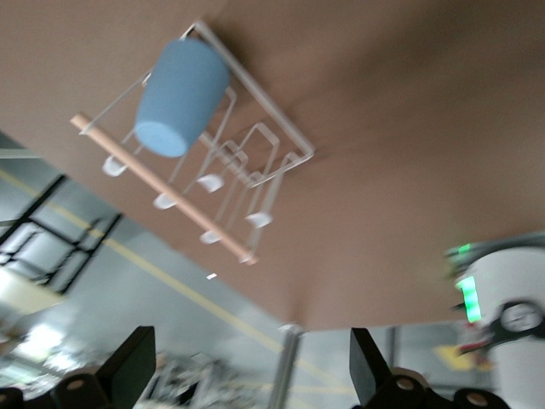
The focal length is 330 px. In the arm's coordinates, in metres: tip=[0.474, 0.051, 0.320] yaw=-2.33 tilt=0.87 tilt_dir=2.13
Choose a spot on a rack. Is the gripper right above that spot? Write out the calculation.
Rack: at (266, 136)
Spot straight below the gripper: (345, 38)
Offset right in the image ≈ -0.089 m
Offset up in the image ≈ -0.147 m
Image right, in the arm's axes = (cos(yaw), sin(yaw)) = (cos(-2.33), sin(-2.33)) = (-0.688, -0.725)
Image up, in the arm's axes = (-sin(yaw), cos(yaw)) = (0.725, -0.688)
Move = offset right × image right + offset up × image up = -0.089 × (-0.688, -0.725) + (-0.147) × (0.725, -0.688) = (-0.045, 0.166) m
Target = tip + move = (0.474, 0.051) + (-0.045, 0.166) = (0.429, 0.217) m
Length of the move = √((-0.045)² + 0.166²) = 0.172 m
Lined up (within 0.02 m)? 0.172 ≥ 0.02, so no
